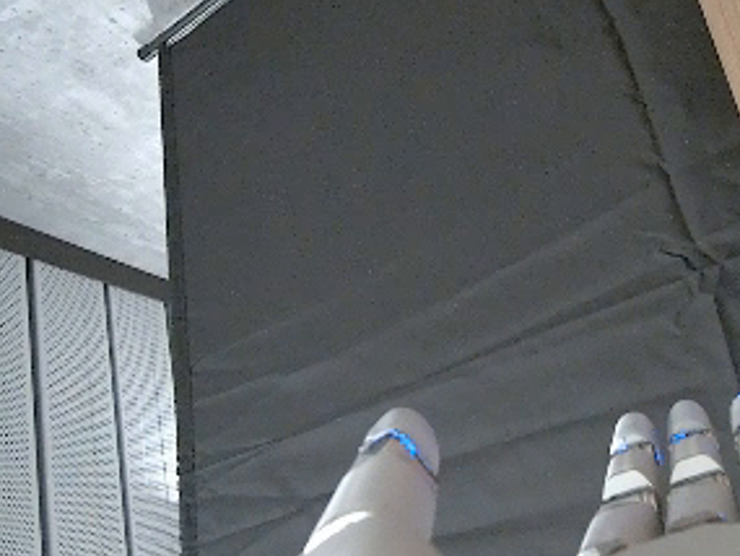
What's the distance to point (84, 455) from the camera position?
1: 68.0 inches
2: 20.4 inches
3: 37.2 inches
1
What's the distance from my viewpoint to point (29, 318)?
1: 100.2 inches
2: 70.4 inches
2
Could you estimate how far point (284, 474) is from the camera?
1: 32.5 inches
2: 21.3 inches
1
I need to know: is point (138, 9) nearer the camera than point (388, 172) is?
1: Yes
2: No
2
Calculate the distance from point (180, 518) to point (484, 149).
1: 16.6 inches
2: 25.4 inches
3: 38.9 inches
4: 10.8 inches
2
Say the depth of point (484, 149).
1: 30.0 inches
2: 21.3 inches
1
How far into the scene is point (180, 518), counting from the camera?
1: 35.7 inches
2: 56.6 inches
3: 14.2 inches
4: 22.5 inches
1
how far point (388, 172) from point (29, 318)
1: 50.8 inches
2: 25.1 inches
1
